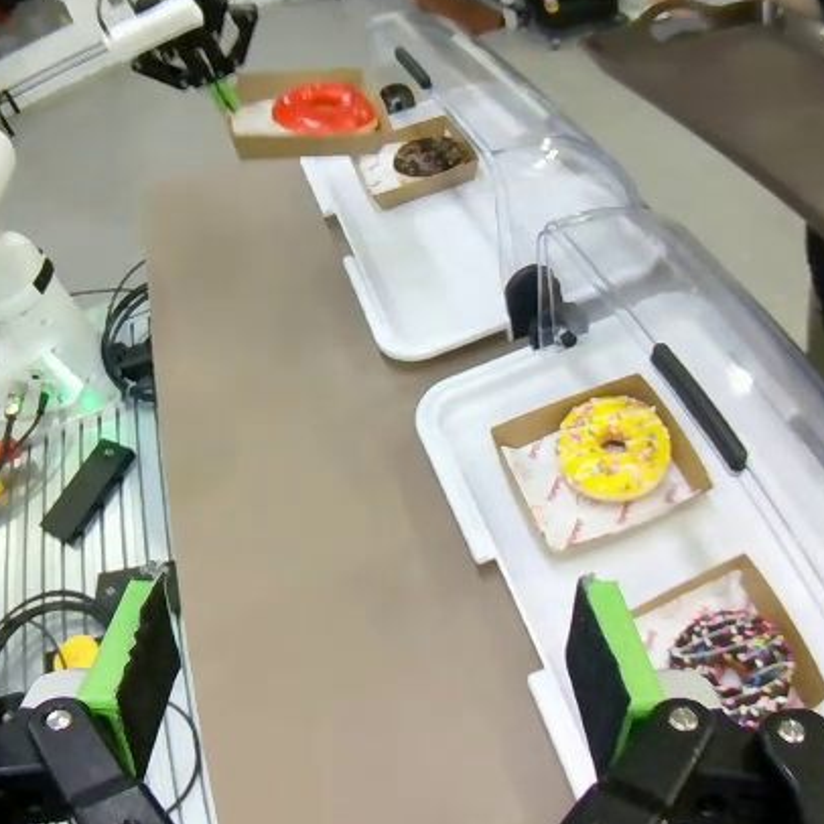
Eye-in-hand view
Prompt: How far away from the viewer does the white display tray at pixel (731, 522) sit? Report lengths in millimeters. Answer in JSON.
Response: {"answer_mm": 512}

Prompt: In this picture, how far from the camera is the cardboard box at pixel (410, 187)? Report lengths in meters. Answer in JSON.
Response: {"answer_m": 0.859}

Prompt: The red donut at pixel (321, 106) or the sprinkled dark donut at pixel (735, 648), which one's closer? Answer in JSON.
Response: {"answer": "sprinkled dark donut"}

